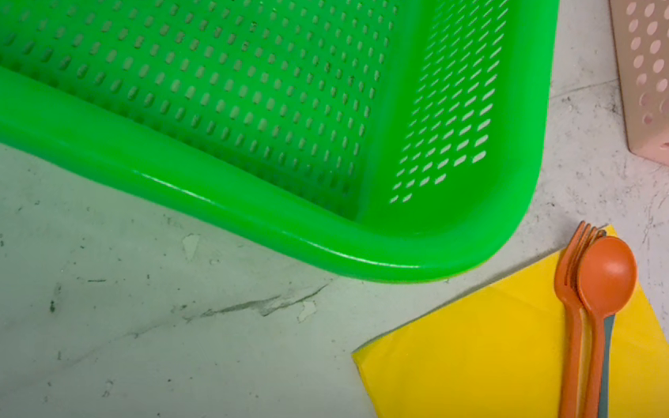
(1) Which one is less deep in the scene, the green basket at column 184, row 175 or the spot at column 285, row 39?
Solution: The green basket at column 184, row 175
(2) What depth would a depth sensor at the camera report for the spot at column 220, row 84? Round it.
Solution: 27 centimetres
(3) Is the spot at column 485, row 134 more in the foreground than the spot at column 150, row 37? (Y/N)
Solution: Y
